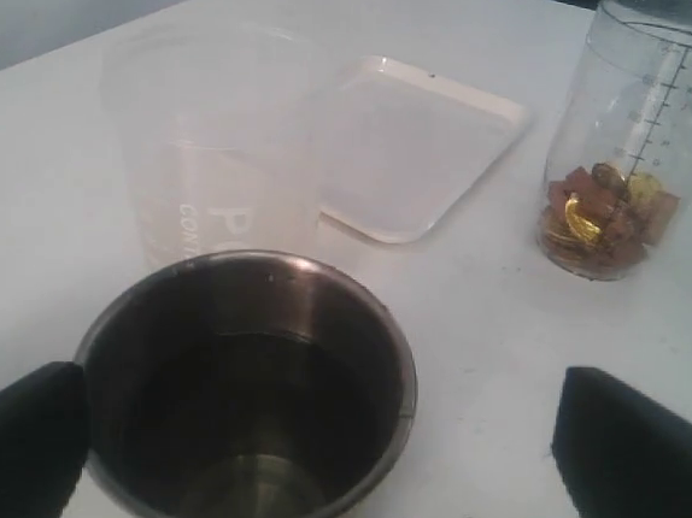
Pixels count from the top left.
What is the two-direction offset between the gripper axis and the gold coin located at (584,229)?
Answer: right by 15.7cm, then down by 4.6cm
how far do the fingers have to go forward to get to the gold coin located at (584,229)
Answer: about 22.8cm
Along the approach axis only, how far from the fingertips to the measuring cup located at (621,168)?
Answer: about 20.8cm
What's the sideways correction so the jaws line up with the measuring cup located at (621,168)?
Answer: right by 16.1cm
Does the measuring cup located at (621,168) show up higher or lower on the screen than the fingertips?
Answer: higher
